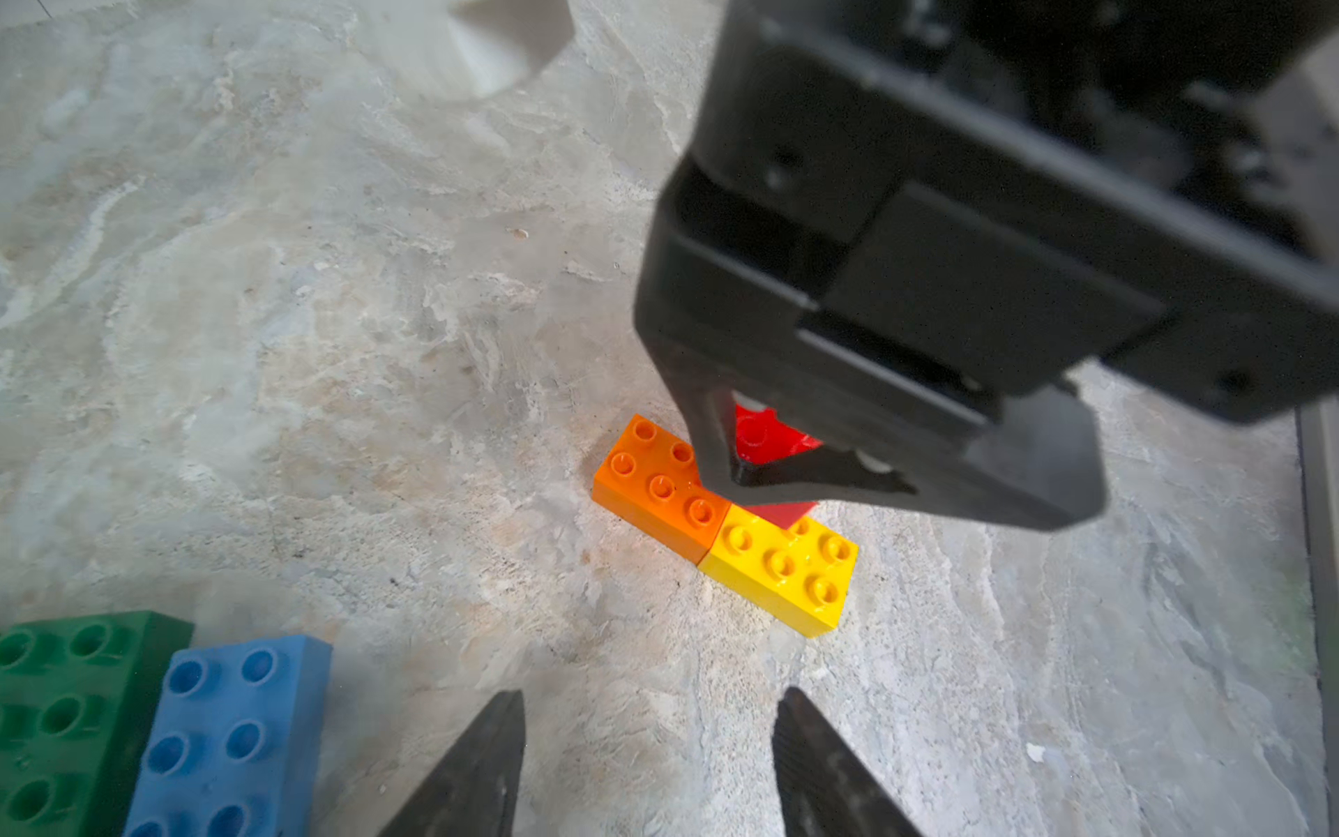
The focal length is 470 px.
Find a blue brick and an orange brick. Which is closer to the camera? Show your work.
Blue brick: pixel (234, 739), depth: about 12.0 cm
Orange brick: pixel (648, 486), depth: about 17.0 cm
Depths: 12.0 < 17.0
Closer: blue brick
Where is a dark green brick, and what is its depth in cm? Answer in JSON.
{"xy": [118, 655], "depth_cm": 12.5}
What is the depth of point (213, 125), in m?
0.24
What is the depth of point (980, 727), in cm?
16.1
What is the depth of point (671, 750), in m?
0.14
